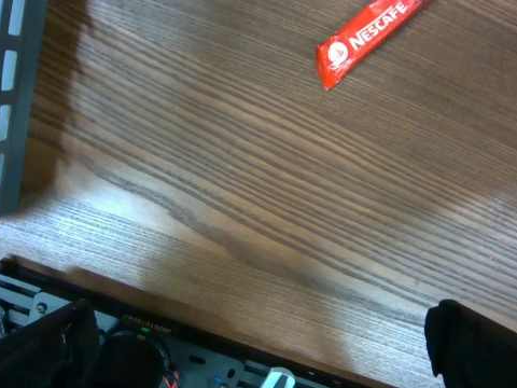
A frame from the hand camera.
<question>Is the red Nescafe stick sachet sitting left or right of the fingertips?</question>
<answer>right</answer>
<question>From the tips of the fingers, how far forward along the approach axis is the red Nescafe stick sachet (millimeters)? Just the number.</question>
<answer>223</answer>
